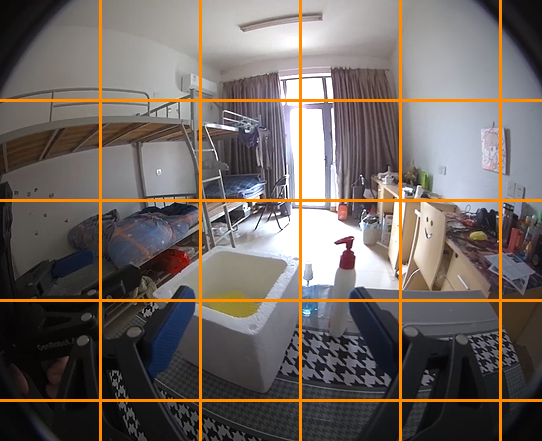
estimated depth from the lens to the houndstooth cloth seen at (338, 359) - 0.31 m
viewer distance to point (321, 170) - 3.72 m
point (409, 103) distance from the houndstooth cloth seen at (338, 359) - 3.36 m
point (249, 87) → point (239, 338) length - 4.33 m
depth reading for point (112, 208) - 1.89 m
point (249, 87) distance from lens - 3.36 m
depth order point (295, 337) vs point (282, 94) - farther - point (282, 94)
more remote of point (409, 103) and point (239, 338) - point (409, 103)
